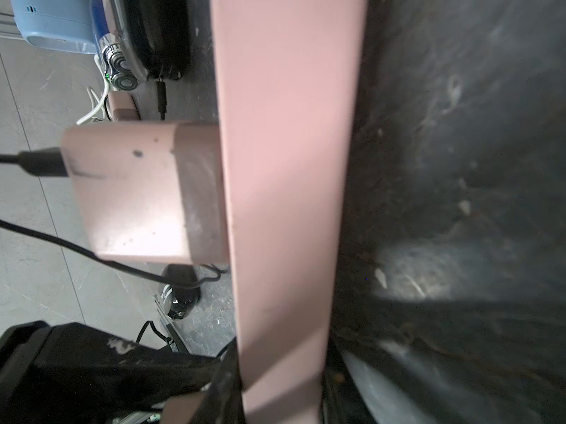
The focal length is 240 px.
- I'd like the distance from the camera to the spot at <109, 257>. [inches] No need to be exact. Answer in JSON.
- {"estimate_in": 3}
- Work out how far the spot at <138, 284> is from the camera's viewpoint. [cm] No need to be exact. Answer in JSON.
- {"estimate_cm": 74}
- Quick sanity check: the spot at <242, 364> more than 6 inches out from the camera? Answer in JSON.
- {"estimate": false}
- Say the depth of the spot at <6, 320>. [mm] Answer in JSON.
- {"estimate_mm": 578}
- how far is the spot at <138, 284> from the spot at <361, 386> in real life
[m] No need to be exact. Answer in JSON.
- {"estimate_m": 0.81}
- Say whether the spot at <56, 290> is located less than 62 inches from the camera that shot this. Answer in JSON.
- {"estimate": true}
